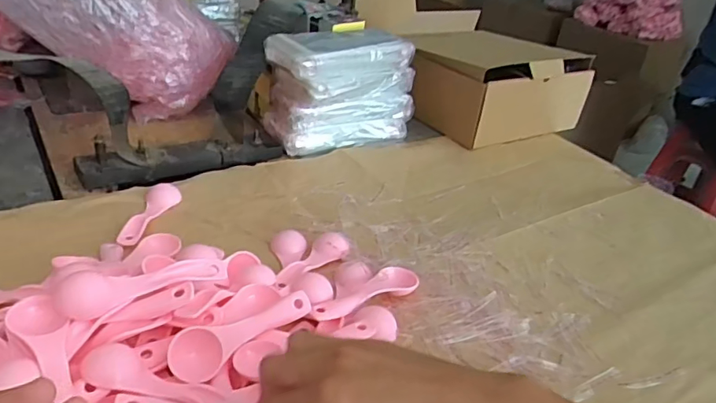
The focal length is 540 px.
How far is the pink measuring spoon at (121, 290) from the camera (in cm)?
37.2
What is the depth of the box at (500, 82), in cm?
86.7
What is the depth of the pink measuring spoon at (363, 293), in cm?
45.6
